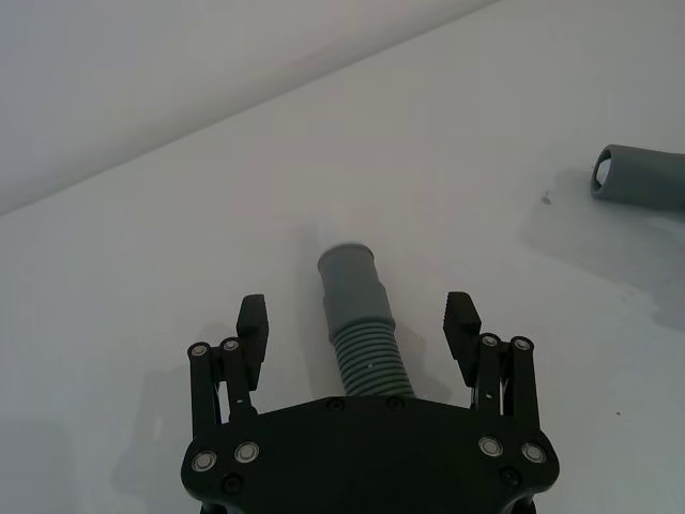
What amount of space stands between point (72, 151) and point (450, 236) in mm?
258

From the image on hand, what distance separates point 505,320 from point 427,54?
0.247 meters

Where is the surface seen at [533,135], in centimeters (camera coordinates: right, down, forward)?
(13.3, -8.6, 29.0)

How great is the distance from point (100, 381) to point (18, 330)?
54 mm

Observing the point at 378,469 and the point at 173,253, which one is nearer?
the point at 378,469

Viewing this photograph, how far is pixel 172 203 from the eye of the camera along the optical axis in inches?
9.68

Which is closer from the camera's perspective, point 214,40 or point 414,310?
point 414,310

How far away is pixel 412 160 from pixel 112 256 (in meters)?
0.182

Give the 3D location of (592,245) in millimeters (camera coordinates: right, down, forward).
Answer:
(141, -7, 236)

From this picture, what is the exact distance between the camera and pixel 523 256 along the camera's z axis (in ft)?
0.734

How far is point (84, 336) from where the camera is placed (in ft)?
0.658

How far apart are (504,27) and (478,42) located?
4.8 cm

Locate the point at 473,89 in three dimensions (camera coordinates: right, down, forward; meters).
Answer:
(0.100, -0.128, 0.317)

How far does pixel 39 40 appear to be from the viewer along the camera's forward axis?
235 mm

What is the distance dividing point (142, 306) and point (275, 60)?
22.6 cm

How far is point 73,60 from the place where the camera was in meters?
0.252

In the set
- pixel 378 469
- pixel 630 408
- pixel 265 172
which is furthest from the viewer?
pixel 265 172

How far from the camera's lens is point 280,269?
21.8 centimetres

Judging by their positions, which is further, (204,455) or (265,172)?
(265,172)

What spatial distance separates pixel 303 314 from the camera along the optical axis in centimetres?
20.4

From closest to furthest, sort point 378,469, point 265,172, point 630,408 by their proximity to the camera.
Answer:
point 378,469 < point 630,408 < point 265,172

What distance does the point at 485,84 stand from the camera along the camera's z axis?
12.77 inches

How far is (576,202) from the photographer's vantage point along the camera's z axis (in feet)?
0.835
